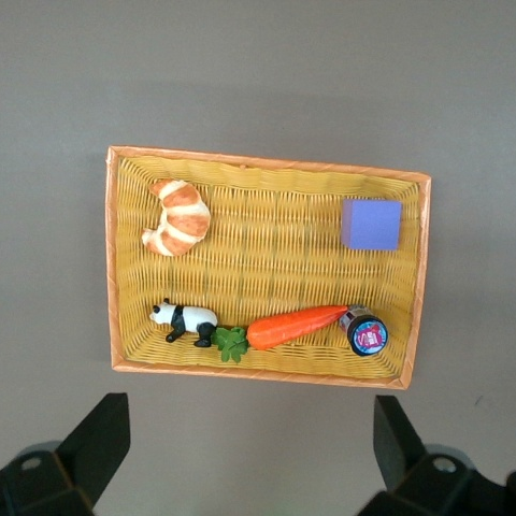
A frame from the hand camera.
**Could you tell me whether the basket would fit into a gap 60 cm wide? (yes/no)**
yes

